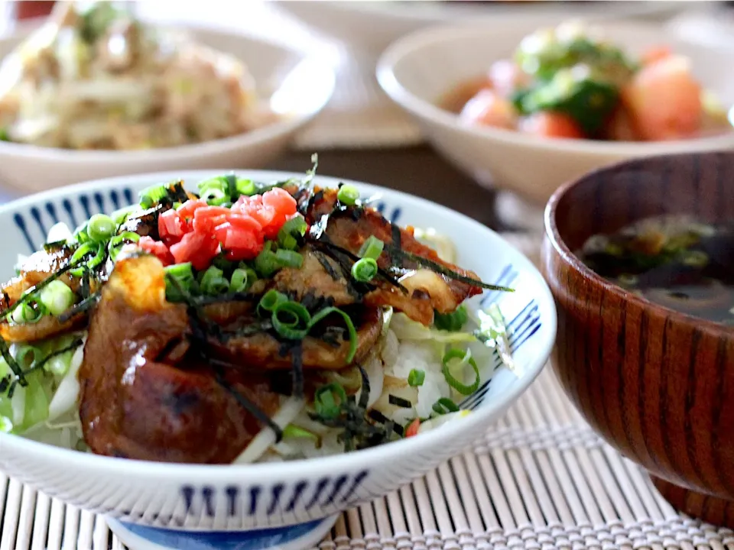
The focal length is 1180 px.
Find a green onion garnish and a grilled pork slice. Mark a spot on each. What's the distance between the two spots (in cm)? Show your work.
Green onion garnish: at (464, 360), depth ≈ 32.4 cm
Grilled pork slice: at (182, 374), depth ≈ 27.9 cm
Offset across the image ≈ 7.1 cm
Depth offset = 32.4 − 27.9 = 4.5 cm
Total distance = √(offset across the image² + depth offset²) = √(7.1² + 4.5²) = 8.4 cm
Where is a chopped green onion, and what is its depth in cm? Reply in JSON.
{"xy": [345, 322], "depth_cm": 30.2}
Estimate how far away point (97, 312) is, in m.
0.291
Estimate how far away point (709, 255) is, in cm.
37.0
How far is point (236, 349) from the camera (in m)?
0.288
